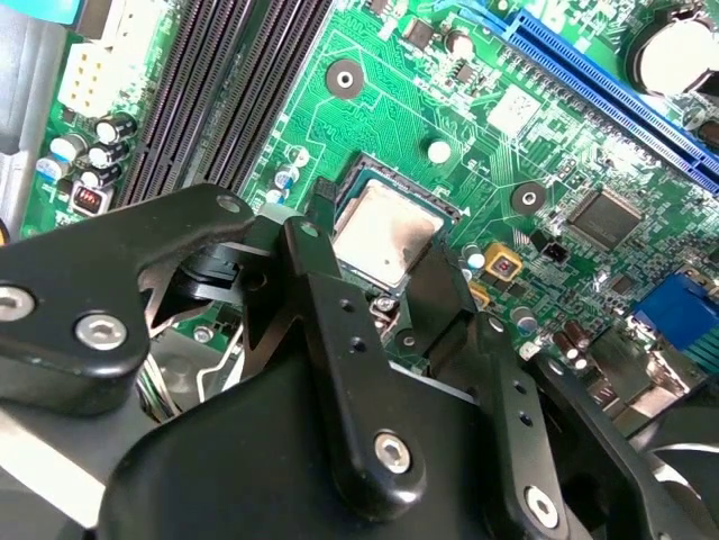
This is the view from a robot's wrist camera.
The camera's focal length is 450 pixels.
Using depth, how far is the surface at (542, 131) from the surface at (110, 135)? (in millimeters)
About 139 mm.
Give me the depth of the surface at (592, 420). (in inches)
Approximately 4.0 in.
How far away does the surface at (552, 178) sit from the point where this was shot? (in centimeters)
15.5 cm.
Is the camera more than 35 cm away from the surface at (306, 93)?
nope
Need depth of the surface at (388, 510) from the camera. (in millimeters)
The depth is 59 mm.
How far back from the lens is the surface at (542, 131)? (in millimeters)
It's roughly 147 mm from the lens.
